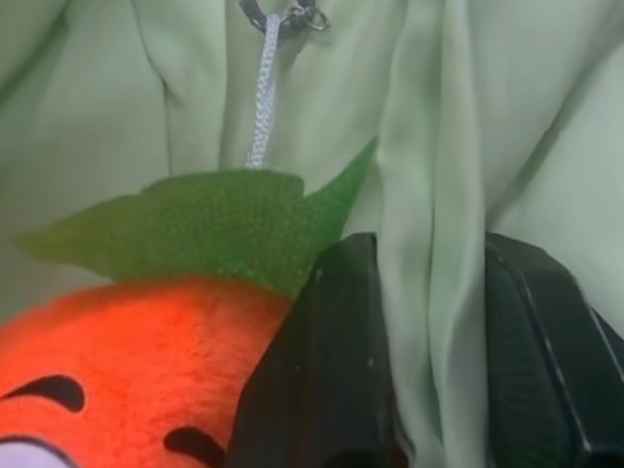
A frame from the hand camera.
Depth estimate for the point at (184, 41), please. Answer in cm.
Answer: Approximately 12.5 cm.
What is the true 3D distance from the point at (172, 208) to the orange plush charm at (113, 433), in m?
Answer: Approximately 0.034 m.
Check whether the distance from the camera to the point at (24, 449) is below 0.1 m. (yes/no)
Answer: Yes.
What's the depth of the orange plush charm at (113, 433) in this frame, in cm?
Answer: Approximately 7.8 cm.
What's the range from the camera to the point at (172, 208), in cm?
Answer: Approximately 9.6 cm.
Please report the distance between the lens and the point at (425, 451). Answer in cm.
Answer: Approximately 7.6 cm.
